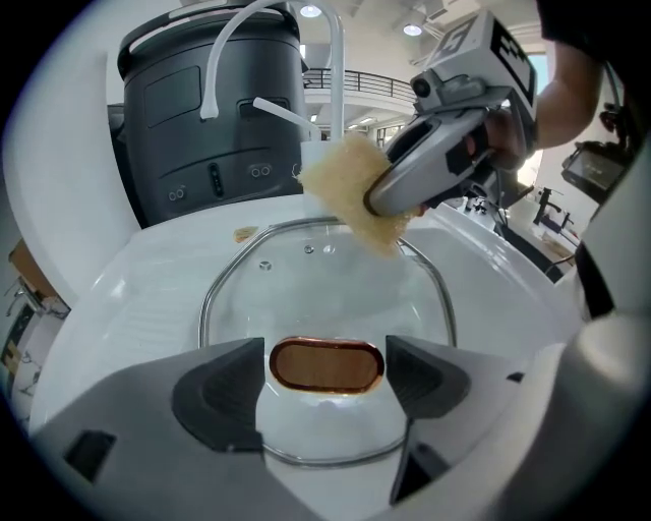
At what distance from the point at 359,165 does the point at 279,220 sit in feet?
0.59

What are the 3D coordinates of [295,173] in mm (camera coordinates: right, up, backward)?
(-90, 249, -396)

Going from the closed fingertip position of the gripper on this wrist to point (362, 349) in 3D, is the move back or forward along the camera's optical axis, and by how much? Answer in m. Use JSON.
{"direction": "back", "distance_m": 0.029}

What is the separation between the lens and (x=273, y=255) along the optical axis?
20.7 centimetres

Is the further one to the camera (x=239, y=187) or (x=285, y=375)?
(x=239, y=187)

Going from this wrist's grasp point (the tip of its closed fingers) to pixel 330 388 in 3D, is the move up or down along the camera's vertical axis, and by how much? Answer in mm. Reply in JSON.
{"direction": "down", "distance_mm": 24}

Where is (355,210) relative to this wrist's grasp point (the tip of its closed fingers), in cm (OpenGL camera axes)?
(1.1, 8.7, 1.1)

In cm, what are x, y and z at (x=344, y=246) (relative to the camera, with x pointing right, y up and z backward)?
(2.5, 2.0, -21.4)

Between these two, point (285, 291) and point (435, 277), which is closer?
point (435, 277)

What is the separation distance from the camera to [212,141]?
0.26 metres

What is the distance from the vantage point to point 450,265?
0.665 feet

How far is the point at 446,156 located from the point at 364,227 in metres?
0.07

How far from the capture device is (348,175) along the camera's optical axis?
3.67 inches

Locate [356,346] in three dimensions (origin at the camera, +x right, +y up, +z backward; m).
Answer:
(0.017, -0.051, -0.082)

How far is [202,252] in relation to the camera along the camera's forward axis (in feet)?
0.63

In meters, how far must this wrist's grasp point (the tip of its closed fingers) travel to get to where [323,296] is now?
0.14

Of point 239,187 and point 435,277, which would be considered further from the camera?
point 239,187

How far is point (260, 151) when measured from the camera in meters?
0.33

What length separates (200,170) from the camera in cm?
28.7

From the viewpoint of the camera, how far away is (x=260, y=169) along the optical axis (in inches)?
13.89

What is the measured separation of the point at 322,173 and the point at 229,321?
0.26m

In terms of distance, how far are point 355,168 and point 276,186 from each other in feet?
1.23

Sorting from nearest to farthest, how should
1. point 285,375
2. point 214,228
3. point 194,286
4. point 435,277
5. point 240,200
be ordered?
point 285,375 < point 435,277 < point 194,286 < point 214,228 < point 240,200

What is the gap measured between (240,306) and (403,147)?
1.027 feet

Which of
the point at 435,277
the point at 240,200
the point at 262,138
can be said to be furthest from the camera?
the point at 240,200

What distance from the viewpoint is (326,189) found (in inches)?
3.62

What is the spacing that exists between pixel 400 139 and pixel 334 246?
0.489 feet
